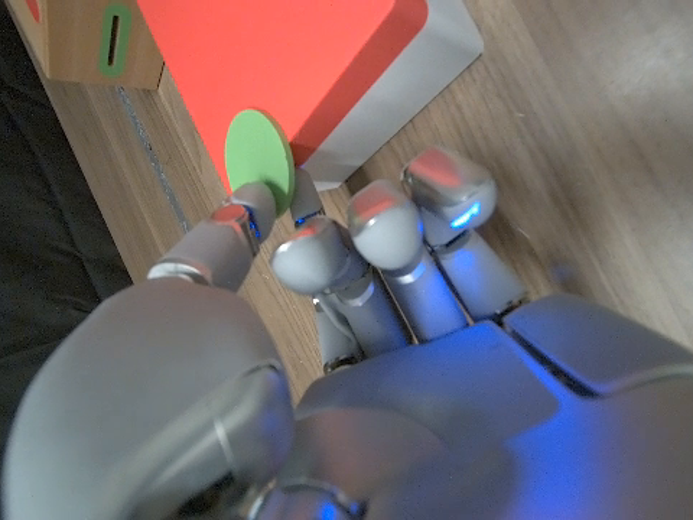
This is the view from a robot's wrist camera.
How far apart, point to point, are the small cardboard box located at 90,42 and the red block located at 285,65?

approx. 10.2 inches

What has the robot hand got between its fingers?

A flat green disc

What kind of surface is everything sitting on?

A wood-grain surface

At what distance from the camera does the red block located at 285,65 appear?

approx. 5.2 inches

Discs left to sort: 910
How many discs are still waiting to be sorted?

910 discs

How long would a straight line from the spot at pixel 368,152 to the spot at pixel 445,111 be?

approx. 1.8 inches

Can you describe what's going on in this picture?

A grey robotic hand with blue lights is pinching a flat green disc between its thumb and a finger. Beside it on a wood-grain surface is a box with a red top and a pale side, and in the top left corner is a brown box with a dark slot outlined in green. Something dark lies along the left edge.

Could you estimate how far the spot at pixel 657,221 is from the camera?

approx. 5.0 inches

